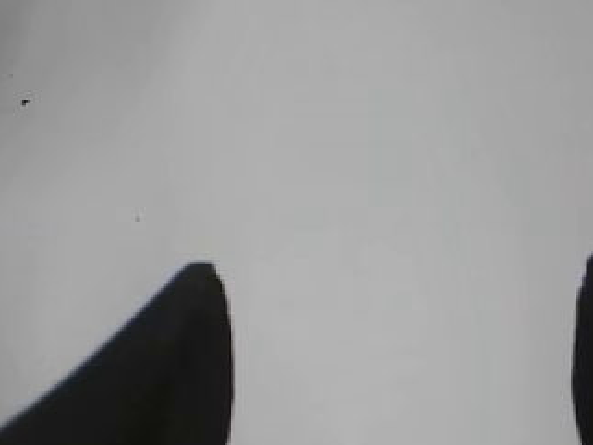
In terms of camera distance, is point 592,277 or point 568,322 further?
point 568,322

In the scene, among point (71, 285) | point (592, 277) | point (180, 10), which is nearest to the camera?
point (592, 277)

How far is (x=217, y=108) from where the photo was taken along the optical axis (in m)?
0.420

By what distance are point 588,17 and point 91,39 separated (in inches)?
9.51

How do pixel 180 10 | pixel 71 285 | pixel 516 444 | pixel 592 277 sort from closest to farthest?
pixel 592 277 < pixel 516 444 < pixel 71 285 < pixel 180 10

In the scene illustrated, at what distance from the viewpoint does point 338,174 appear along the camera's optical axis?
0.394 metres

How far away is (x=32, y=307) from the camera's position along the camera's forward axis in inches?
14.91

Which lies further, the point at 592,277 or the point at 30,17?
the point at 30,17

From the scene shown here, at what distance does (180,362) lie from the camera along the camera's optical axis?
100 mm

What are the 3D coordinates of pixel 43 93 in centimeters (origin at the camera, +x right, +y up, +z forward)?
(-11.5, 6.0, 43.5)

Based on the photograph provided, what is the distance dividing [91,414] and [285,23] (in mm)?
374

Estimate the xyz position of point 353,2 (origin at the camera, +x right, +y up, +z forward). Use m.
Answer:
(0.028, 0.109, 0.445)

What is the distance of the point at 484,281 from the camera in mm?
360

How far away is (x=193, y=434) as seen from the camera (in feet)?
0.346

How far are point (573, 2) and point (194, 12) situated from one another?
0.616ft

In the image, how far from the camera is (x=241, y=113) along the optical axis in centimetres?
41.7

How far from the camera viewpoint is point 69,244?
392 mm

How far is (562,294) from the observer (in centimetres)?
35.3

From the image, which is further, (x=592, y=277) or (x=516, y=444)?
(x=516, y=444)

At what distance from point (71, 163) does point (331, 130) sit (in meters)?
0.114

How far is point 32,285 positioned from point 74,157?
62 millimetres

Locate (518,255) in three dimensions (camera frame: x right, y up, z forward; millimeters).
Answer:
(90, -14, 363)

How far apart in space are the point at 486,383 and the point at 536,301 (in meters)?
0.039
